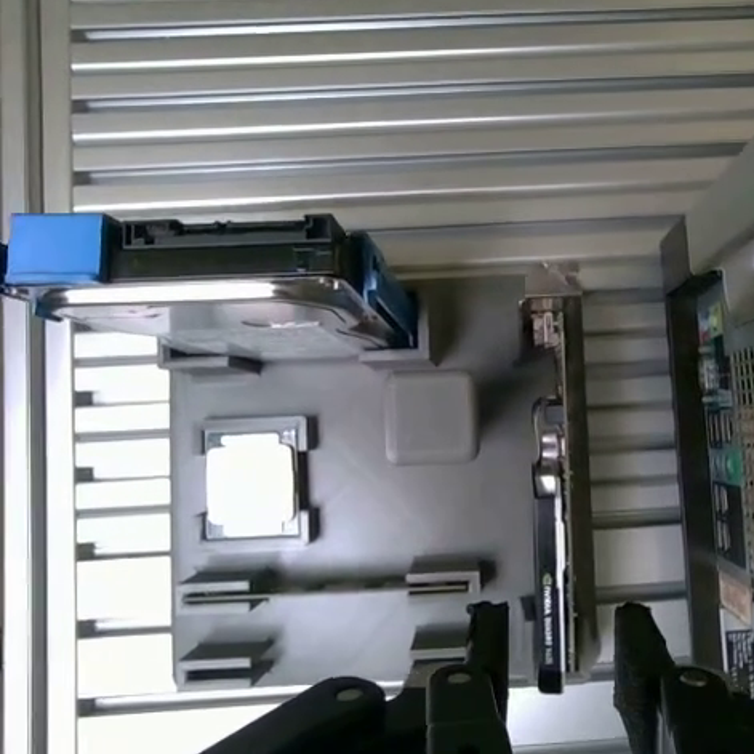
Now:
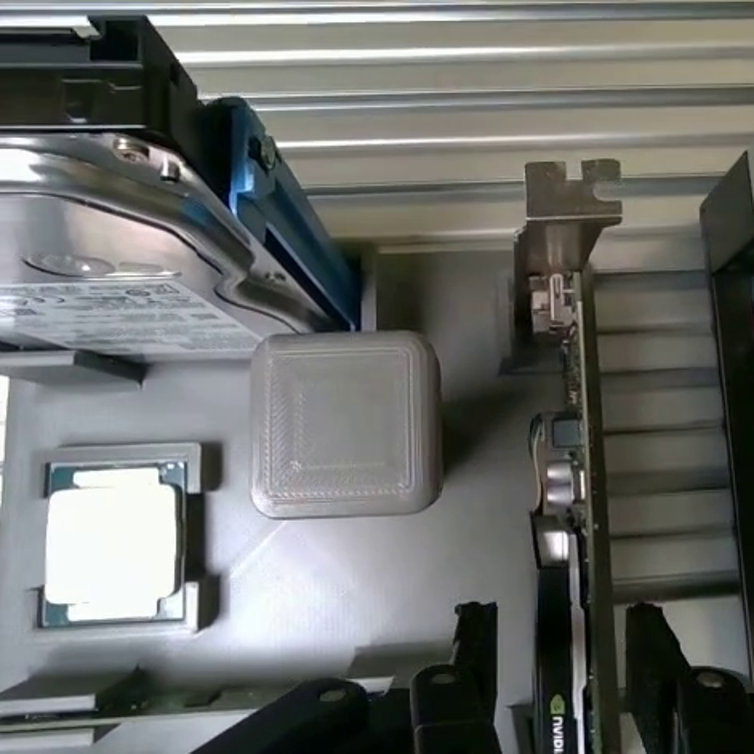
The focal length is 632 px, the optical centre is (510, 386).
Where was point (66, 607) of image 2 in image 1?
[222, 526]
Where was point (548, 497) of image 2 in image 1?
[543, 454]
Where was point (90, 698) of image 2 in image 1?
[246, 583]
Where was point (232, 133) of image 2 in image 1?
[363, 255]
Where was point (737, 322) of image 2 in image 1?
[684, 329]
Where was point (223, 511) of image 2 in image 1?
[320, 463]
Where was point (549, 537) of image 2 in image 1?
[543, 478]
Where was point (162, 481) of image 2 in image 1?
[281, 442]
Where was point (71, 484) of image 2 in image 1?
[219, 444]
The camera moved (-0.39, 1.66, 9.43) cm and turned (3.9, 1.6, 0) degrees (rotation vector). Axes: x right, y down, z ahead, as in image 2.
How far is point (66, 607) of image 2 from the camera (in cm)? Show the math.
Same point in image 1: (222, 526)
Lens distortion: small
Without the rotation = (222, 526) rotated by (-3.9, -1.6, 0) degrees = (195, 574)
Disparity in x = 195 - 66 = 129 px
Pixels from centre = 195 - 510 = -315 px
Depth = (focal length × move right - pixels from centre × move ahead) / disparity = (632 × (-0.39) - (-315) × 9.43) / 129 = (-246.48 - (-2970.45)) / 129 = 2723.97 / 129 = 21.1 cm
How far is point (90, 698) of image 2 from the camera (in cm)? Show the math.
Same point in image 1: (246, 583)
Lens distortion: small
Without the rotation = (246, 583) rotated by (-3.9, -1.6, 0) degrees = (218, 634)
Disparity in x = 218 - 90 = 128 px
Pixels from centre = 218 - 510 = -292 px
Depth = (focal length × move right - pixels from centre × move ahead) / disparity = (632 × (-0.39) - (-292) × 9.43) / 128 = (-246.48 - (-2753.56)) / 128 = 2507.08 / 128 = 19.6 cm
